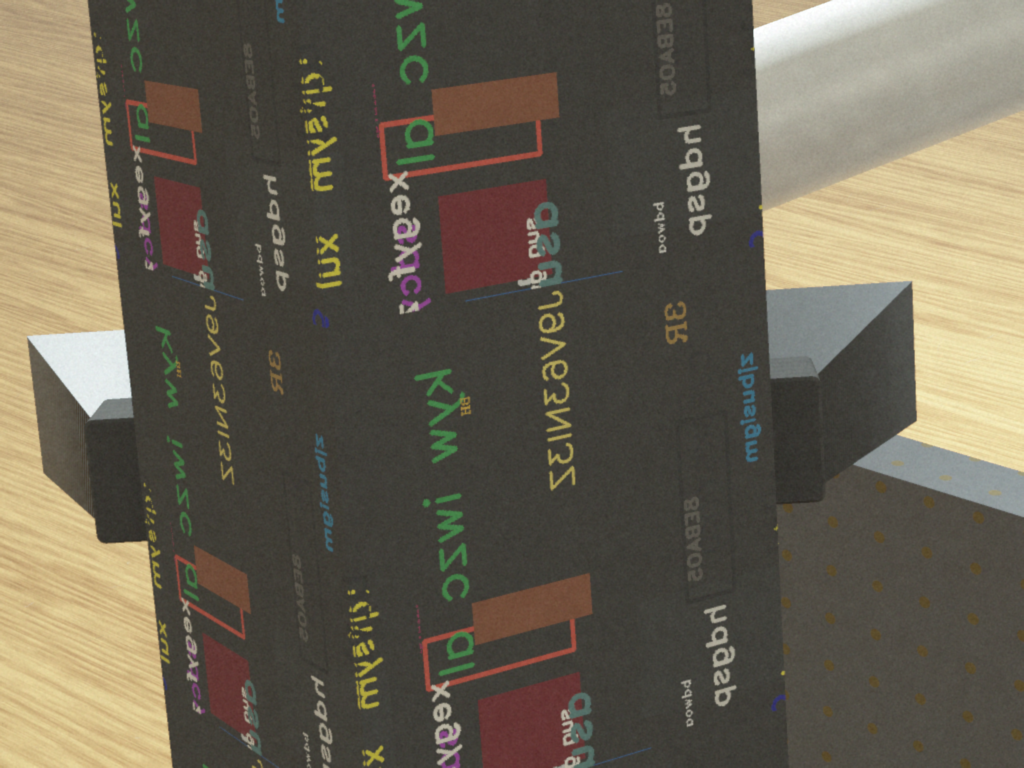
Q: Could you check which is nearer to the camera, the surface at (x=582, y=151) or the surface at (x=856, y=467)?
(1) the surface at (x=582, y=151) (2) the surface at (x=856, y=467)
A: (1) the surface at (x=582, y=151)
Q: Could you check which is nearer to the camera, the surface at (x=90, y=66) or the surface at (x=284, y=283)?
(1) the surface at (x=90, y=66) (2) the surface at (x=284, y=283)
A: (2) the surface at (x=284, y=283)
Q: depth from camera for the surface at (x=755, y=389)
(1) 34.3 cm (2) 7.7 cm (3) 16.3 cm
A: (1) 34.3 cm
